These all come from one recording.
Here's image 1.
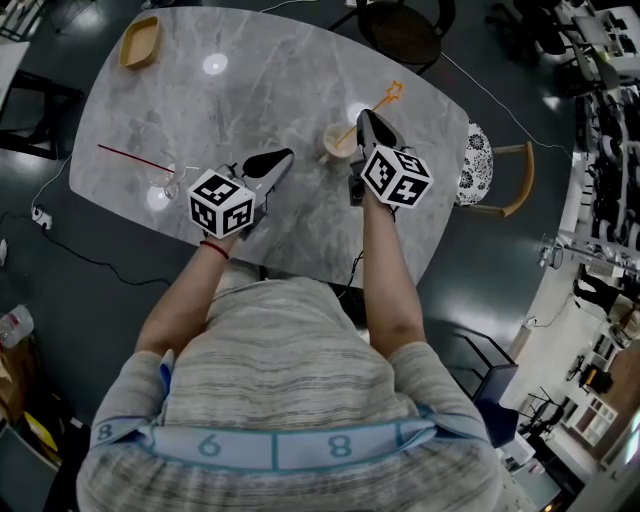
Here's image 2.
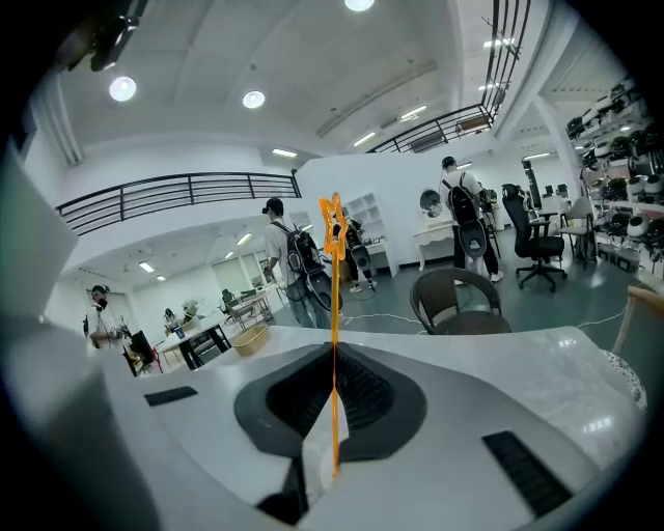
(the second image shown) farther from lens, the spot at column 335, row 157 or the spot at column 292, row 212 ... The spot at column 292, row 212.
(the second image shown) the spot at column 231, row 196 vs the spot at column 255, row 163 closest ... The spot at column 231, row 196.
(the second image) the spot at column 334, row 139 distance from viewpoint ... 488 cm.
